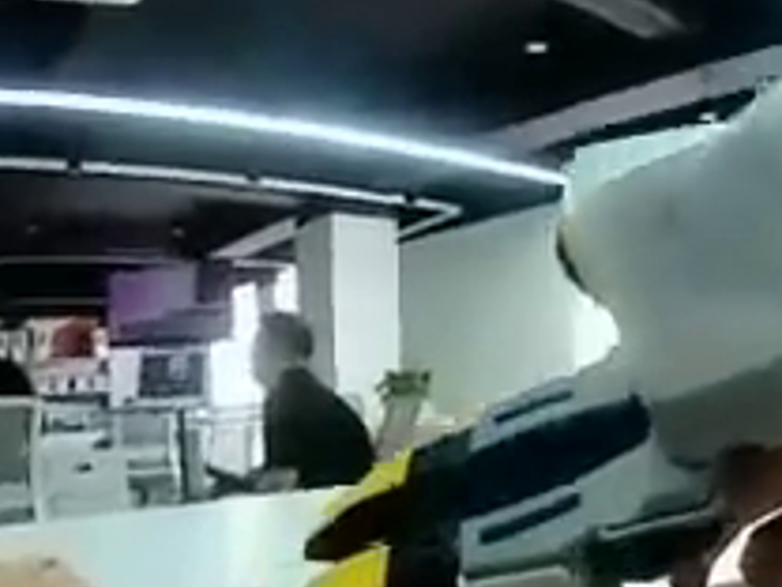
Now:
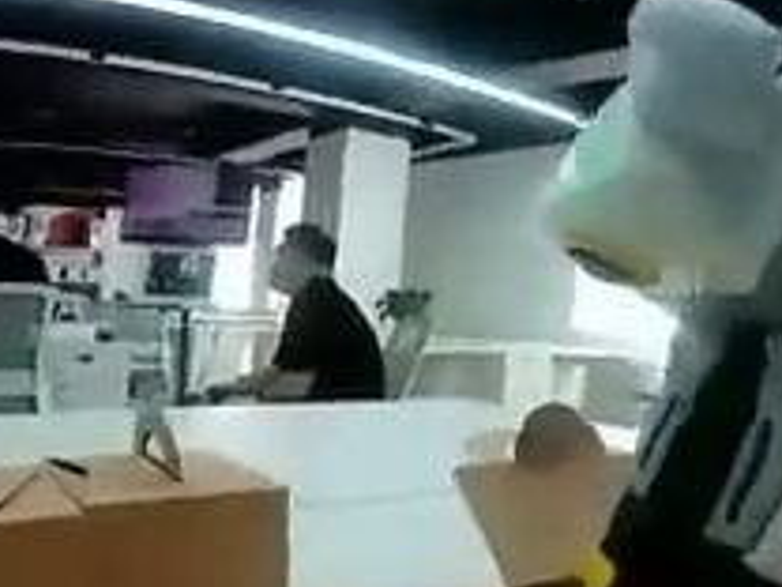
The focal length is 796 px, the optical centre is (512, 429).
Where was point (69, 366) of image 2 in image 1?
[67, 477]
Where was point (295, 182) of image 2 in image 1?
[288, 273]
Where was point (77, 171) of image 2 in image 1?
[70, 281]
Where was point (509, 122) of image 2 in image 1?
[491, 189]
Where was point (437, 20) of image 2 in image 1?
[404, 95]
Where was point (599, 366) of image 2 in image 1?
hidden
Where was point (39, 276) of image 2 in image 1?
[24, 389]
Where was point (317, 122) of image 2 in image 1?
[302, 210]
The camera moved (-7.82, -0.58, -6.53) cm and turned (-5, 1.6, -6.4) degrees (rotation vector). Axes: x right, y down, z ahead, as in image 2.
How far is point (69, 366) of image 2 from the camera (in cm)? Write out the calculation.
Match in image 1: (67, 477)
Lens distortion: too large to triangulate
Depth by eye ≈ 285.0 cm
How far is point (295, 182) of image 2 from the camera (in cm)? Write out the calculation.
Match in image 1: (288, 273)
Lens distortion: too large to triangulate
Depth by eye ≈ 576.7 cm
